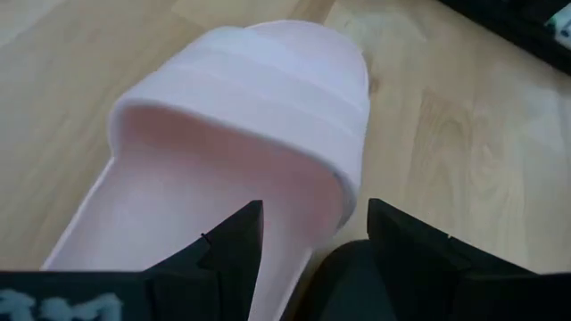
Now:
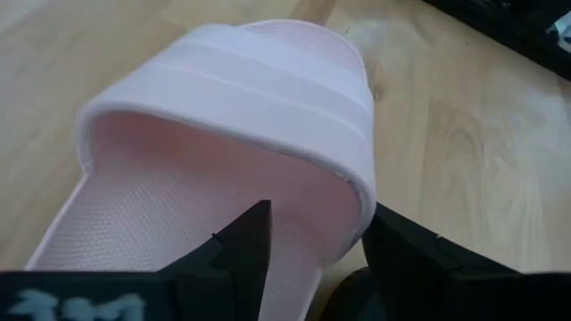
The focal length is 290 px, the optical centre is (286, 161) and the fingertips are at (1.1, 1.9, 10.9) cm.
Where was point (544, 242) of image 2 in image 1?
[521, 229]
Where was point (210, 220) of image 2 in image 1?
[214, 205]
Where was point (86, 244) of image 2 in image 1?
[108, 222]
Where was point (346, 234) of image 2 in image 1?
[332, 220]
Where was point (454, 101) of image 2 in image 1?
[447, 92]
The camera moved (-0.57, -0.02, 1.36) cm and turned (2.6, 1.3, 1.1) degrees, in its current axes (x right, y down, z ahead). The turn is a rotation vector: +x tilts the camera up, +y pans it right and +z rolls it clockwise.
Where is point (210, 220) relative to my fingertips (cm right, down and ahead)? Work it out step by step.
In image 1: (214, 205)
Lens distortion: small
With the camera's turn undone = (214, 205) rotated by (-2.6, -1.3, -1.1) degrees = (207, 220)
Parallax in x = 207 - 210 = -3 px, too small to triangulate
Depth ≈ 11.0 cm
Right of the camera = (x - centre x) * depth / focal length = (210 - 286) * 11.0 / 290 = -2.9 cm
Down from the camera = (y - centre y) * depth / focal length = (220 - 161) * 11.0 / 290 = 2.2 cm
From the fingertips = (right, down, depth) - fingertips = (-2.9, 2.2, 11.0) - (1.1, 1.9, 10.9) = (-4.0, 0.3, 0.1) cm
Between the fingers? maybe
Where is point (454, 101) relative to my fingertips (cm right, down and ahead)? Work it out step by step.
In image 1: (447, 92)
Lens distortion: small
With the camera's turn undone = (447, 92) rotated by (-2.6, -1.3, -1.1) degrees = (436, 104)
Parallax in x = 436 - 454 = -18 px
Pixels from centre = 436 - 286 = 150 px
Depth = (focal length * move right - pixels from centre * move ahead) / parallax = (290 * (-0.57) - 150 * 1.36) / (-18) = (-165.3 - 204) / (-18) = -369.3 / (-18) = 20.5 cm
Right of the camera = (x - centre x) * depth / focal length = (454 - 286) * 20.5 / 290 = 11.9 cm
Down from the camera = (y - centre y) * depth / focal length = (101 - 161) * 20.5 / 290 = -4.2 cm
From the fingertips = (right, down, depth) - fingertips = (11.9, -4.2, 20.5) - (1.1, 1.9, 10.9) = (10.8, -6.1, 9.6) cm
Between the fingers? no
